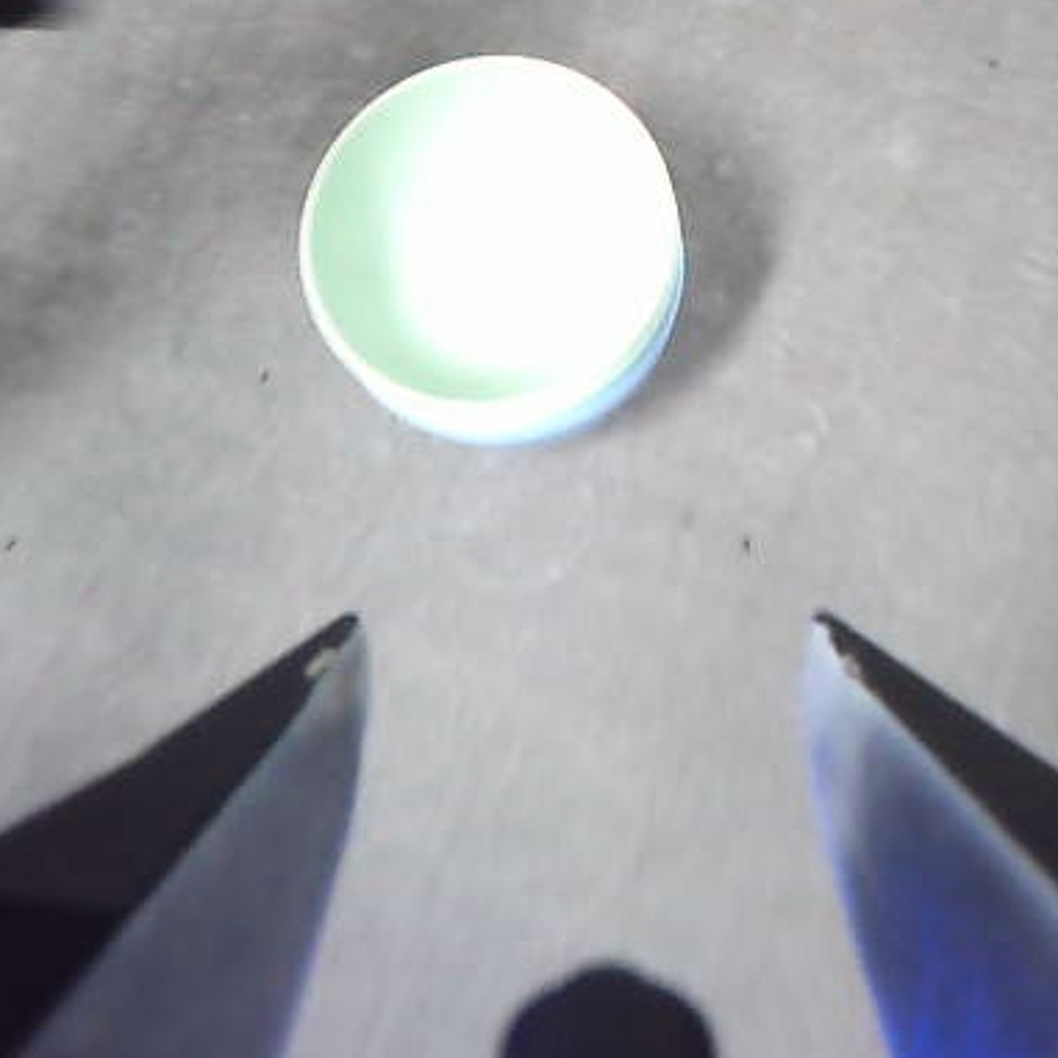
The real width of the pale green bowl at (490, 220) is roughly 14 centimetres.
